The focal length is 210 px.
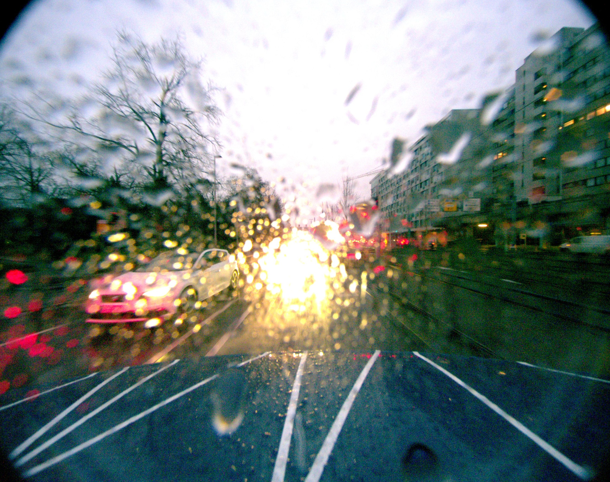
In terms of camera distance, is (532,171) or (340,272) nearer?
(340,272)

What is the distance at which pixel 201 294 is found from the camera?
5.17m

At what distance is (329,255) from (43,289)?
55.8 ft

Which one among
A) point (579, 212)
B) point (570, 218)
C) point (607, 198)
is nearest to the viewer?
point (607, 198)

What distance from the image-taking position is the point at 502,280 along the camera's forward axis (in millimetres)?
7087

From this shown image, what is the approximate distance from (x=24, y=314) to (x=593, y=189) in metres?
62.5

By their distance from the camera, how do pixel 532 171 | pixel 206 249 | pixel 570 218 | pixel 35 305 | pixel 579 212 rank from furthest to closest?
pixel 532 171 > pixel 579 212 > pixel 570 218 > pixel 206 249 > pixel 35 305

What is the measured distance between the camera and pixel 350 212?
17.6m

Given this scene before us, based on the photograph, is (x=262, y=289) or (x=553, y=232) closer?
(x=262, y=289)

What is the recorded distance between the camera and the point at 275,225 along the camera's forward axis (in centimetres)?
5256

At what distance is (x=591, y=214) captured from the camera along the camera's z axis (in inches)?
1216

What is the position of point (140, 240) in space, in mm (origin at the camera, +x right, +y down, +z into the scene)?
(-40868, -757, 52865)

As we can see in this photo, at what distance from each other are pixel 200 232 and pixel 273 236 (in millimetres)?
40887

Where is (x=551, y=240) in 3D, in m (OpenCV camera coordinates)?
(36.63, -0.39, 32.02)

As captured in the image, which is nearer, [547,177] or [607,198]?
[607,198]

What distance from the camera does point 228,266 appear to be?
695cm

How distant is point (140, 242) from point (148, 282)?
61.1 m

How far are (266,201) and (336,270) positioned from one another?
22027 mm

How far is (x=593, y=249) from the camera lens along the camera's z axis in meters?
20.6

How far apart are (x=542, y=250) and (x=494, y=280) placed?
104ft

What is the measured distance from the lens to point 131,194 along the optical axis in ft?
139

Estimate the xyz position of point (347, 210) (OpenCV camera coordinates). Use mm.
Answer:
(3295, -2633, 17111)

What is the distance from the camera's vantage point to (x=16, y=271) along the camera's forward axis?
13.4 metres
